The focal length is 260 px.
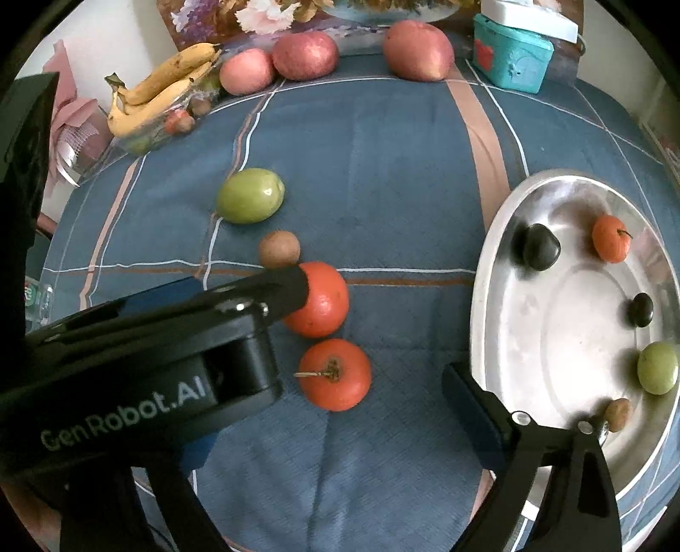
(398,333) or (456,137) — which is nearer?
(398,333)

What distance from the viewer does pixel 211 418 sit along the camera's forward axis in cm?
4.3

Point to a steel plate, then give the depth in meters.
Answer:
[493,271], 0.108 meters

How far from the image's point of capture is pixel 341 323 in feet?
0.47

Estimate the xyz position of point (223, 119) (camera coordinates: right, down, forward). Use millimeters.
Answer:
(-133, -199, 231)

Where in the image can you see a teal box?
(510, 55)

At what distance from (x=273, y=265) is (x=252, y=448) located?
0.11m

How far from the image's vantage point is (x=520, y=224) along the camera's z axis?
121mm

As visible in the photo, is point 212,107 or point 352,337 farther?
point 212,107

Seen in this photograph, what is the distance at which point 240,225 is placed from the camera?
6.97 inches

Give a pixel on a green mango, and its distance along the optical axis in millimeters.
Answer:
(250, 195), 151 millimeters

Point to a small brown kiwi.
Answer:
(279,249)

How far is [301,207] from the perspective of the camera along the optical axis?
17.0cm

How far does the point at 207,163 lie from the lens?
0.21 meters

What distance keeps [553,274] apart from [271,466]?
0.699 ft

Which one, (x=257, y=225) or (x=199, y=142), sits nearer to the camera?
(x=257, y=225)

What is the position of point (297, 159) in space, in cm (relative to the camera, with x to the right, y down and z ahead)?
(-3.2, -10.3, 18.4)

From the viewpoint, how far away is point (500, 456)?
6.1 centimetres

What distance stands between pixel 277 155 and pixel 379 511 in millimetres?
262

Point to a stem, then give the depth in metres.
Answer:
(334, 374), 0.112 metres

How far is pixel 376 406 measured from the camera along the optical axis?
12.9 cm

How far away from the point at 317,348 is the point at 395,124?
0.18m
